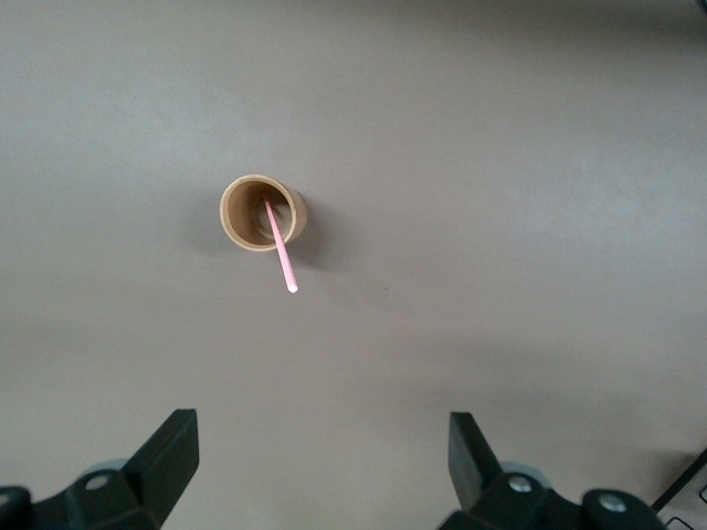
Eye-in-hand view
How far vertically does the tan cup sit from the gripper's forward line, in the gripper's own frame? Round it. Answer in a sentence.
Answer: Moving 8 centimeters up aligns it.
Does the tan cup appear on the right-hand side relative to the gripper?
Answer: No.
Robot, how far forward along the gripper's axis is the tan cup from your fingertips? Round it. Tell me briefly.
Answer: 38 centimeters forward.
